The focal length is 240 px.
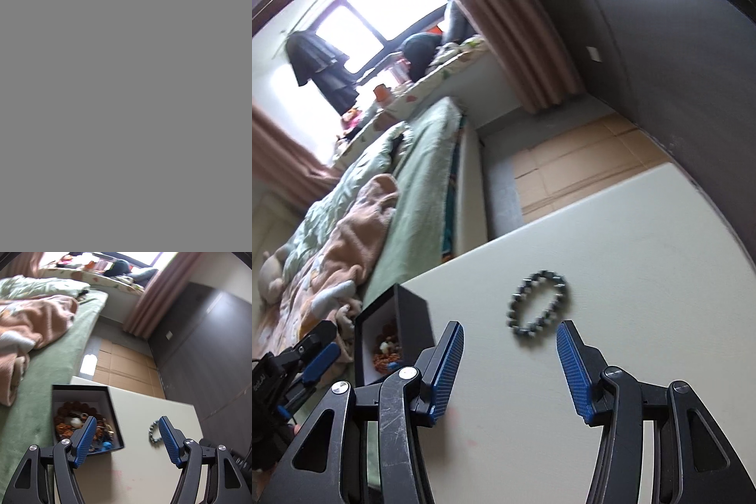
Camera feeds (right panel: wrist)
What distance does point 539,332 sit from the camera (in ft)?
0.695

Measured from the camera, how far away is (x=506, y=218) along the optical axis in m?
1.010

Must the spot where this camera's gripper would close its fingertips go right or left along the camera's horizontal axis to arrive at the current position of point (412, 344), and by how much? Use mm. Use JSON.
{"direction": "left", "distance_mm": 101}

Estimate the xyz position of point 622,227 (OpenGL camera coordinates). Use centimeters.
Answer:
(12.0, 2.6, -22.1)

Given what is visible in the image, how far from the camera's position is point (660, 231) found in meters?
0.196

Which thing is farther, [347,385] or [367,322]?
[367,322]

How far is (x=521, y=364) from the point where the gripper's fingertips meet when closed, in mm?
97

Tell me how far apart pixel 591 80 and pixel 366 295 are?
1.537 meters

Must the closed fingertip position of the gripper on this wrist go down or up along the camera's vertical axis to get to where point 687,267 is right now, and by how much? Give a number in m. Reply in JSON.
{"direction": "up", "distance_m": 0.034}

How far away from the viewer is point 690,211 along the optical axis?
0.605 feet

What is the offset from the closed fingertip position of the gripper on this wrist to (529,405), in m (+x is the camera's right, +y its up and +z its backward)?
(0.018, -0.088, -0.050)

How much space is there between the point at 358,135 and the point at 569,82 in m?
1.525

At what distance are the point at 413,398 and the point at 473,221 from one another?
0.738m

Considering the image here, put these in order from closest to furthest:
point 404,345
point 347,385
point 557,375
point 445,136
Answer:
point 347,385 → point 557,375 → point 404,345 → point 445,136

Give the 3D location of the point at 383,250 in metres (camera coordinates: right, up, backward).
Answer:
(-0.259, 0.006, -0.471)

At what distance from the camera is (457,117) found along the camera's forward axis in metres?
1.133

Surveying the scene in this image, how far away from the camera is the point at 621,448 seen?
0.041 metres

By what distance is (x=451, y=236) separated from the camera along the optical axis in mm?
648

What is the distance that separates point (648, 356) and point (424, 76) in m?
1.915

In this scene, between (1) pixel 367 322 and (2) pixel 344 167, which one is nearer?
(1) pixel 367 322

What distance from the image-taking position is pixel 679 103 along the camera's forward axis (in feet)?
1.588

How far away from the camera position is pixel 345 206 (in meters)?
0.738

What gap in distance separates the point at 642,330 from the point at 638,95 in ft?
3.278

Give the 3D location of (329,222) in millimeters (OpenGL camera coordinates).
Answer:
(-724, 134, -794)

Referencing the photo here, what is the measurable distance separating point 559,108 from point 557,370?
1.590 metres

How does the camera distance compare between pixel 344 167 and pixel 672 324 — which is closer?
pixel 672 324

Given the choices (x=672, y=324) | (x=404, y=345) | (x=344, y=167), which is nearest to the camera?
(x=672, y=324)
